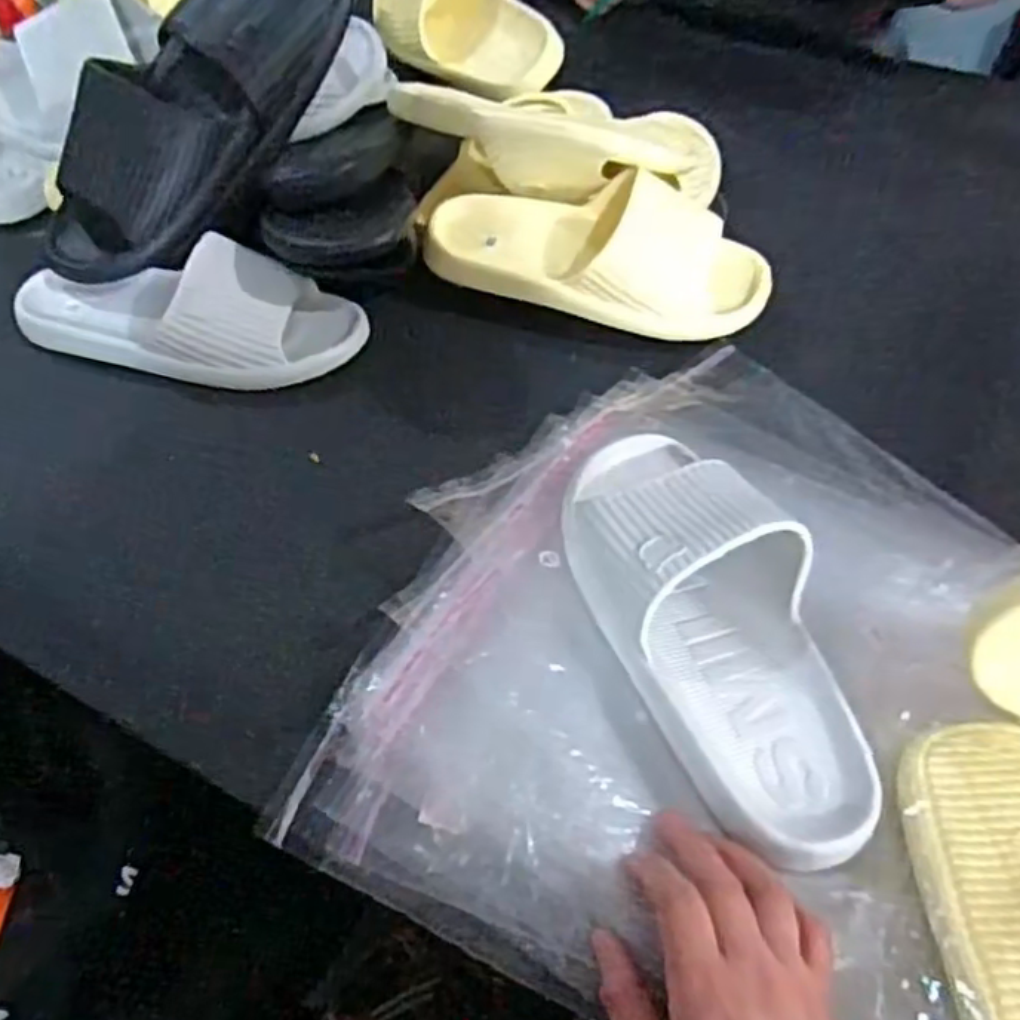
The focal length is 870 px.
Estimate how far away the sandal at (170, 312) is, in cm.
63.7
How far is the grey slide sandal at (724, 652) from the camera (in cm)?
46.1
